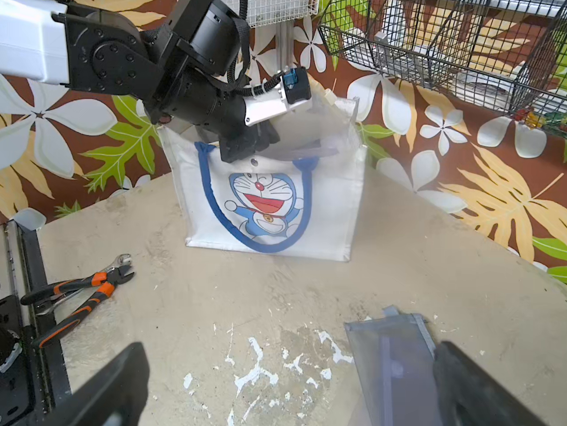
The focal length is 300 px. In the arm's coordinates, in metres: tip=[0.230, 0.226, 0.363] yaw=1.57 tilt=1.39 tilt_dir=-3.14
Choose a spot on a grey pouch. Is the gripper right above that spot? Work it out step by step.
Grey pouch: at (386, 362)
Going straight down, the gripper lands: below the picture
Gap right in the picture ≈ 0.140 m
Gap up in the picture ≈ 0.160 m
Picture right, in the arm's axes = (cos(yaw), sin(yaw)) = (cos(1.57), sin(1.57)) = (0.001, 1.000)
Picture up, in the arm's axes = (-sin(yaw), cos(yaw)) = (-1.000, 0.001)
Move = gap right × picture right + gap up × picture up = 0.140 × (0.001, 1.000) + 0.160 × (-1.000, 0.001) = (-0.160, 0.140) m
Goal = tip + move = (0.230, 0.226) + (-0.160, 0.140) = (0.070, 0.366) m
Distance to move = √((-0.160)² + 0.140²) = 0.213 m
Lined up (within 0.02 m)? 0.213 ≥ 0.02, so no
